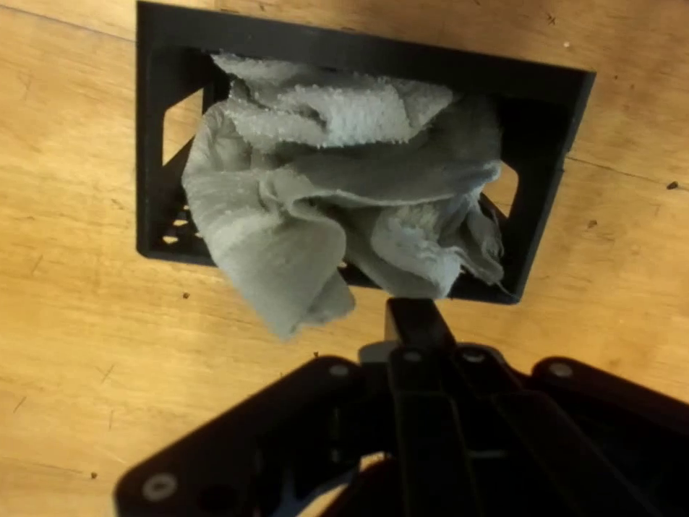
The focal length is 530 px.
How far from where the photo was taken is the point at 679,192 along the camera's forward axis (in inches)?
12.49

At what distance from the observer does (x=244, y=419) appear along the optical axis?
0.097 metres

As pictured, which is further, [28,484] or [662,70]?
[28,484]

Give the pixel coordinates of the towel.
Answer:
(277, 230)

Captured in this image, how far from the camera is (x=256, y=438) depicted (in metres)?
0.092

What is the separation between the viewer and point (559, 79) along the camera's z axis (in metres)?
0.160

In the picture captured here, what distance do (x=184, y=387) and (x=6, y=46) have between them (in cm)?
22.6

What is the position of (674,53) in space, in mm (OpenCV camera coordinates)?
(170, -106, 286)

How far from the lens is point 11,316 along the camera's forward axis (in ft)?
1.068

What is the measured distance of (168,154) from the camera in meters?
0.290

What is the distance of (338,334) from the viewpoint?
13.53 inches

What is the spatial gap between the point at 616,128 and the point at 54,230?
1.064 ft

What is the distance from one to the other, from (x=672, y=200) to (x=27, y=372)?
41.7 cm

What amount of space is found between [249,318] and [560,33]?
23.7 cm

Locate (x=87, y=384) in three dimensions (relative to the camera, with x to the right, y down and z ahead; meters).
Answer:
(-0.174, 0.085, 0.349)

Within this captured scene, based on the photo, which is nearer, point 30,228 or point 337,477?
point 337,477

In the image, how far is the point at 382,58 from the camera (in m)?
0.155

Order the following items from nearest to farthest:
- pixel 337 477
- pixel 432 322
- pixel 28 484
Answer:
pixel 337 477
pixel 432 322
pixel 28 484
